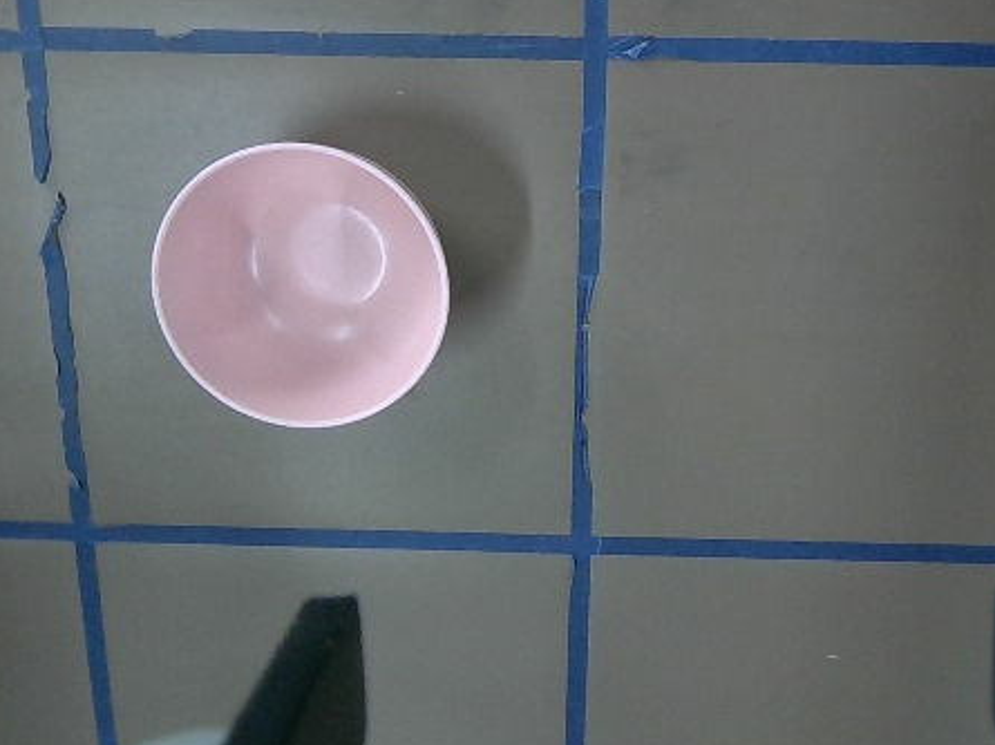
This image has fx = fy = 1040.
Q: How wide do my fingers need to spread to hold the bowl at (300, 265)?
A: I'd put it at 4.6 inches.
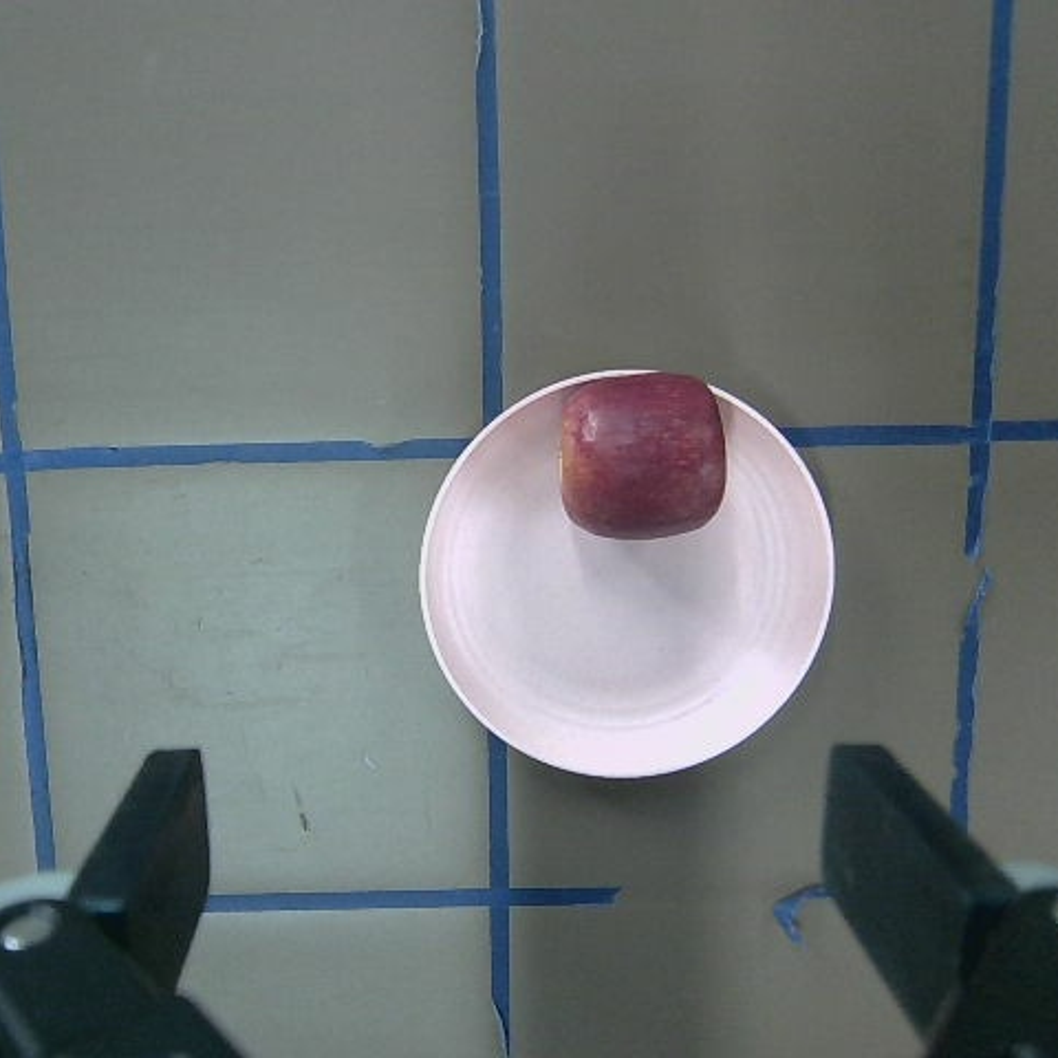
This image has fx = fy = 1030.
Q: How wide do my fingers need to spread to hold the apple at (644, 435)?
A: I'd put it at 2.7 inches.
